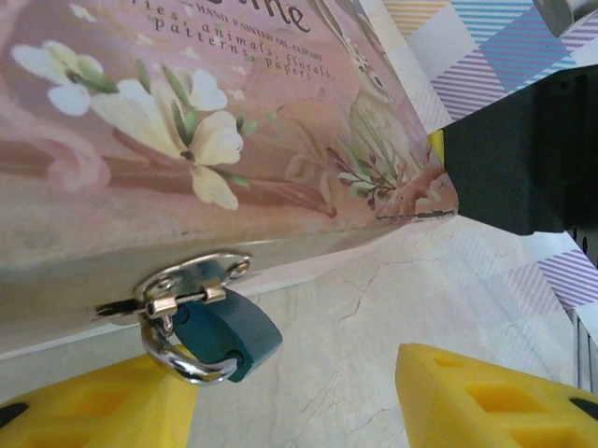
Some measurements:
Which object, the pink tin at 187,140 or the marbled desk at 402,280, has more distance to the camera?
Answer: the marbled desk
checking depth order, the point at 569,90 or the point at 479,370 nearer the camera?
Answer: the point at 479,370
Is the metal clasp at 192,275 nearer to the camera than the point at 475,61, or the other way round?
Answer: the metal clasp at 192,275
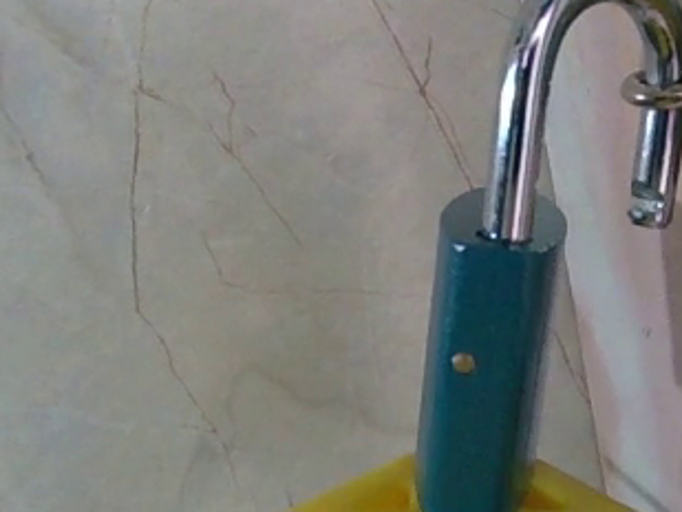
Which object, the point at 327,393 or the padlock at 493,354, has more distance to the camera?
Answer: the point at 327,393
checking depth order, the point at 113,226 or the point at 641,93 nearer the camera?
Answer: the point at 641,93
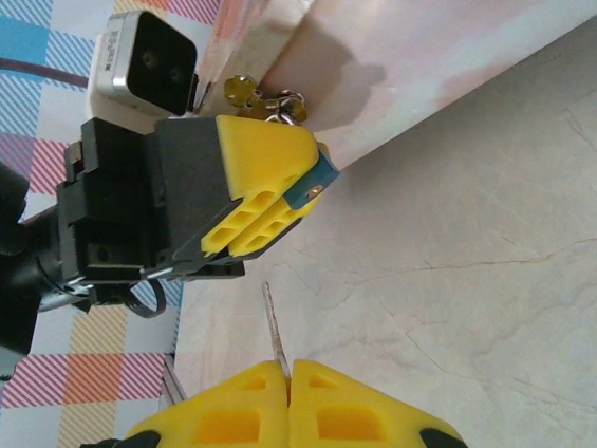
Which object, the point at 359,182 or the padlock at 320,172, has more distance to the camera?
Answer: the point at 359,182
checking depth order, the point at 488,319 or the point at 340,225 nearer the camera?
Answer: the point at 488,319
